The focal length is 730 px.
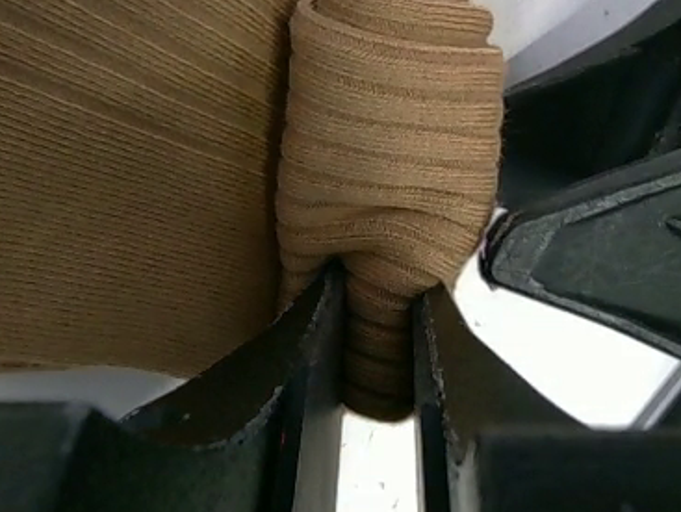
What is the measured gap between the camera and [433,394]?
0.283 feet

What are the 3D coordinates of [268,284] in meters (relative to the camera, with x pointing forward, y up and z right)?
(0.157, -0.006, -0.015)

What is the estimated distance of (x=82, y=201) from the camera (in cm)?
12.3

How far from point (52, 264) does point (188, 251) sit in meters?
0.025

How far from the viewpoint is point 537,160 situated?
18.2 cm

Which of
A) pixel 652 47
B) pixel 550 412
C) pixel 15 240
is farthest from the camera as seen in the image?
pixel 652 47

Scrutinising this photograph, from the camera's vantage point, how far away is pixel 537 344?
26.5 centimetres

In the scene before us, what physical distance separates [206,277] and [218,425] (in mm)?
74

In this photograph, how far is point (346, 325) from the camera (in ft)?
0.450

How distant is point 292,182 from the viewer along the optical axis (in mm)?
139

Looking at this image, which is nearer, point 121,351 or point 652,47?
point 121,351

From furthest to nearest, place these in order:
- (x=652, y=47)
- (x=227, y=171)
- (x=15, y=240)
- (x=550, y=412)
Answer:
(x=652, y=47) → (x=227, y=171) → (x=15, y=240) → (x=550, y=412)

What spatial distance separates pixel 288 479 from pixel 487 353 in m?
0.034

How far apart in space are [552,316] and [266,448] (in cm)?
21.8

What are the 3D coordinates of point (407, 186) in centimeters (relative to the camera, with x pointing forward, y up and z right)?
(12.9, 1.3, 1.2)

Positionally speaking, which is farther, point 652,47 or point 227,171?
point 652,47

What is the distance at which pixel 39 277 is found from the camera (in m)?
0.122

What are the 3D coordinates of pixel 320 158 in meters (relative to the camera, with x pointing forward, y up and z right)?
(0.133, 0.018, -0.004)

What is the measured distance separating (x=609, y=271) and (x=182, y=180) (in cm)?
8.1

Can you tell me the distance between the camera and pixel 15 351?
0.124 m

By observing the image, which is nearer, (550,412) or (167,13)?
(550,412)

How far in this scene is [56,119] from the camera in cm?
11.4
